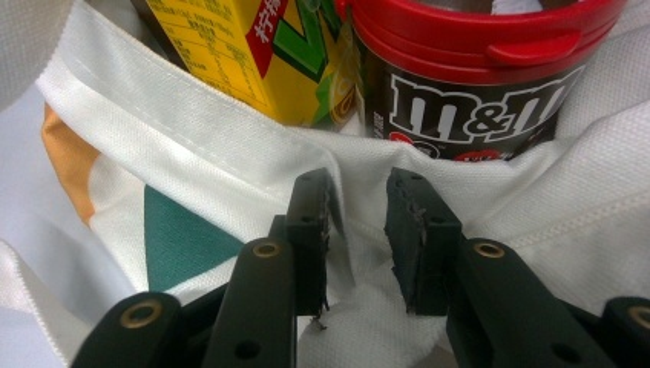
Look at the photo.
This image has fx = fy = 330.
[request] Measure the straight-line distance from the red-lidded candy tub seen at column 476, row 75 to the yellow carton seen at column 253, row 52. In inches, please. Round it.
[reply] 2 inches.
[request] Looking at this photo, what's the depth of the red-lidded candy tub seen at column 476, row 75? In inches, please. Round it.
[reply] 3 inches.
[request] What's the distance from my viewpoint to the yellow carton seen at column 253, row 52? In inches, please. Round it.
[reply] 3 inches.
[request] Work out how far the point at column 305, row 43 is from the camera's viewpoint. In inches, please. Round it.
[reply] 4 inches.
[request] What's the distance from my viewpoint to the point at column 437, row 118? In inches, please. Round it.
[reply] 3 inches.
